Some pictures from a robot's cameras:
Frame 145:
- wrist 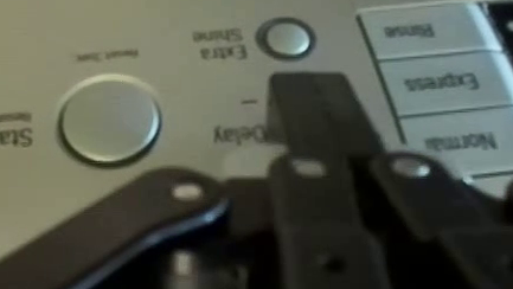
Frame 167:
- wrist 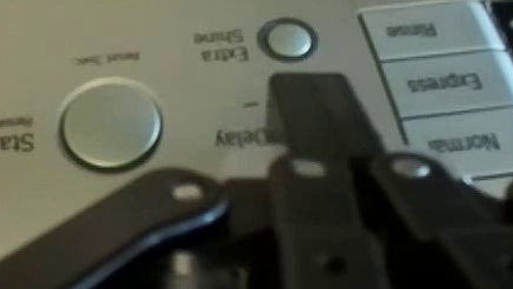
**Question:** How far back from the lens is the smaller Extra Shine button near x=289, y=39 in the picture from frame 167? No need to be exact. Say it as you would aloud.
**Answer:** Nineteen centimetres

